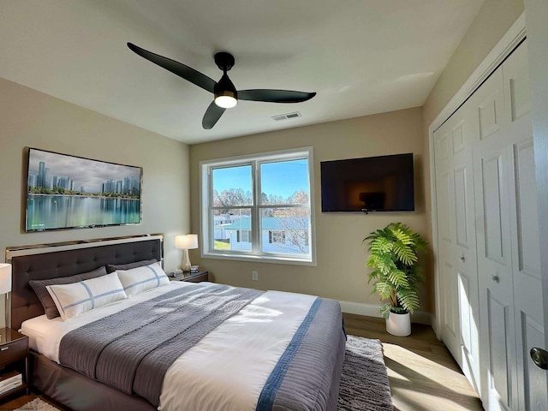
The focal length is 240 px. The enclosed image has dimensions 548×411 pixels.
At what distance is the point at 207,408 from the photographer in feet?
4.00

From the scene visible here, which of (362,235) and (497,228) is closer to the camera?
(497,228)

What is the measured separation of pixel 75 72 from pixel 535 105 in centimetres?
301

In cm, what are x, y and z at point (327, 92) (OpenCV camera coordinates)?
(58, -122, 259)

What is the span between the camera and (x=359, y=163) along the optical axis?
3168mm

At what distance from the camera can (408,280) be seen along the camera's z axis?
8.90ft

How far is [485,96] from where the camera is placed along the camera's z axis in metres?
1.55

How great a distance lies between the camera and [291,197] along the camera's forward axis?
375cm

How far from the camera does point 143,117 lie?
3102 mm

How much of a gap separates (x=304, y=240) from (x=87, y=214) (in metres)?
2.81

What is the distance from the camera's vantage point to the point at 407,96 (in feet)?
8.93

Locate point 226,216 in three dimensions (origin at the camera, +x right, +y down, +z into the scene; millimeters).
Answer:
(-844, 190, 4254)

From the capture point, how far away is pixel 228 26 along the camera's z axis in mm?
1642

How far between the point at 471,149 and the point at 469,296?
3.72 feet

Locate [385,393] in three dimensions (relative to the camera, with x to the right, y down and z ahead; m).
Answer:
(0.85, 1.43, 1.82)

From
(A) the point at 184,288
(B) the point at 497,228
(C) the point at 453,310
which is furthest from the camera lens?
(A) the point at 184,288

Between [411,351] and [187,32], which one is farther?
[411,351]

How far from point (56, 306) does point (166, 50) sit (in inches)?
95.2

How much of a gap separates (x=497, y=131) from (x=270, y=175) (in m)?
2.86

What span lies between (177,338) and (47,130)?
2514 millimetres

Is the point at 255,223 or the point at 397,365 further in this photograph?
the point at 255,223

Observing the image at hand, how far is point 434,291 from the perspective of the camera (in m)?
2.76

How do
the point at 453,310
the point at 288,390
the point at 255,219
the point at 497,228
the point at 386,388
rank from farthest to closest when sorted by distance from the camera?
the point at 255,219, the point at 453,310, the point at 386,388, the point at 497,228, the point at 288,390
